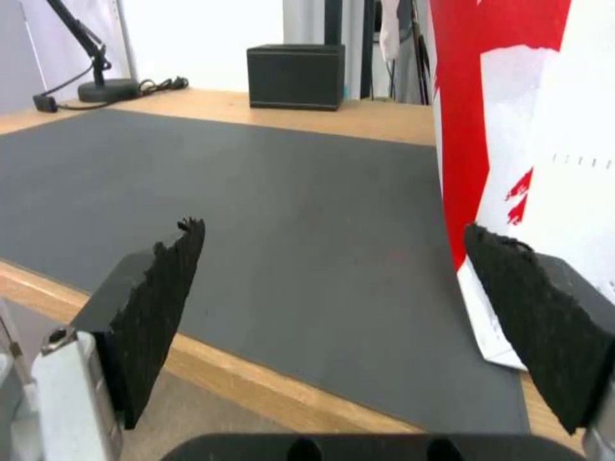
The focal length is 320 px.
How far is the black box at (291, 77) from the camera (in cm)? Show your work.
Actual size ~ 20.9 cm
Opposite edges: (248, 77), (343, 77)
Size in the image = 343 - 248 = 95 px
Depth = focal length * actual size / size in the image = 320 * 20.9 / 95 = 70.4 cm
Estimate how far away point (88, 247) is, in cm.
32.1
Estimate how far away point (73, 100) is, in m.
0.819
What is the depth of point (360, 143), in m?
0.546
